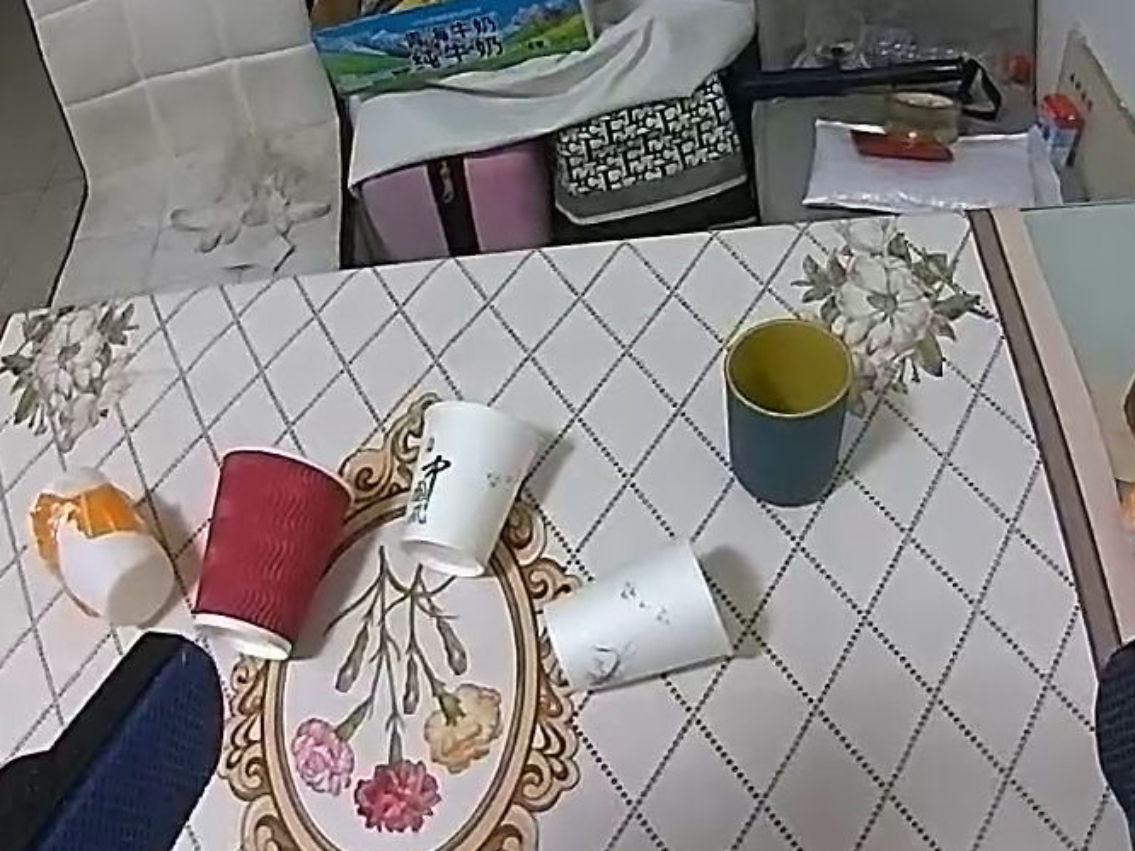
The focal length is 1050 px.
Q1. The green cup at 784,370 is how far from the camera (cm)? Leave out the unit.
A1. 62.0

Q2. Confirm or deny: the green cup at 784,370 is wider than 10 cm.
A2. No.

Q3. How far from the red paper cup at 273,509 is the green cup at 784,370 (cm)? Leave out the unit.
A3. 31.9

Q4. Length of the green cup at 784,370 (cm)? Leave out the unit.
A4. 11.6

